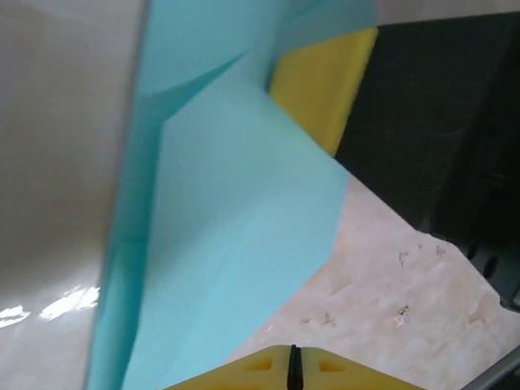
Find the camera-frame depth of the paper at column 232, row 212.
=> I'd estimate 137 mm.
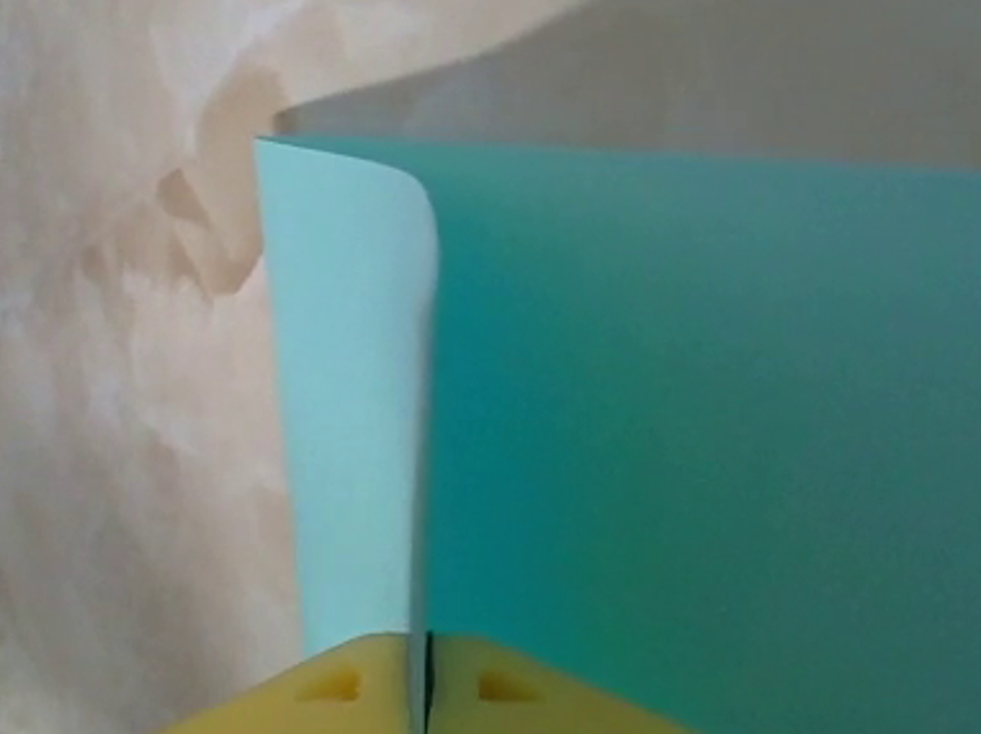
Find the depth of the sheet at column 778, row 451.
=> I'd estimate 86 mm.
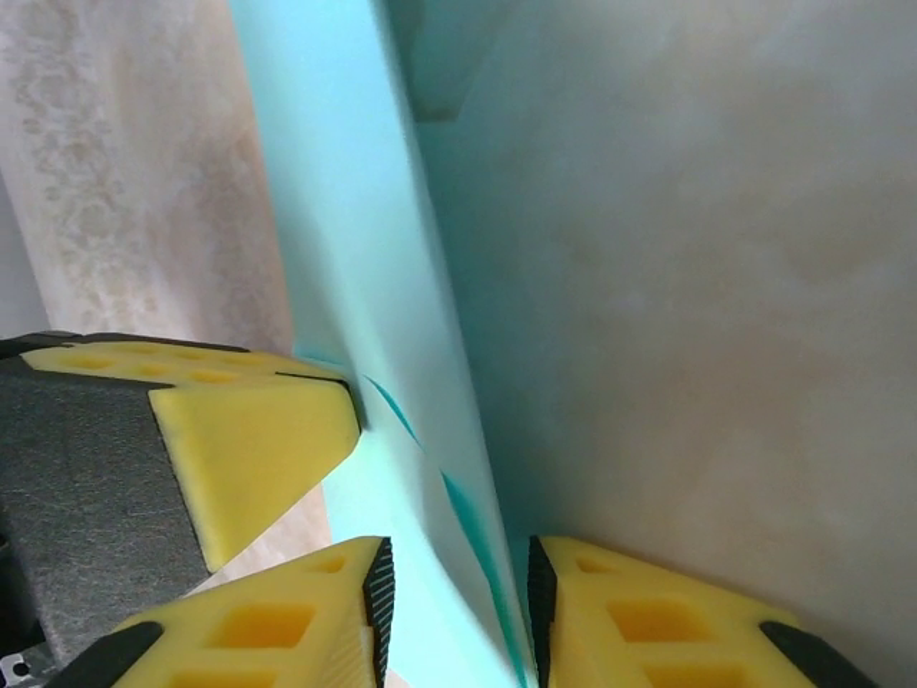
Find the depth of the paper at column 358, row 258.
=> I'd estimate 111 mm.
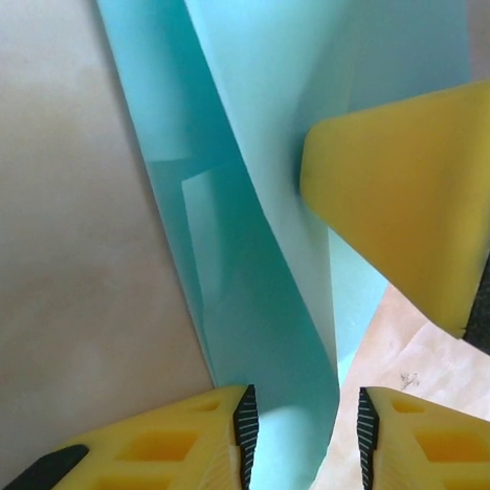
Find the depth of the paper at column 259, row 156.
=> I'd estimate 81 mm.
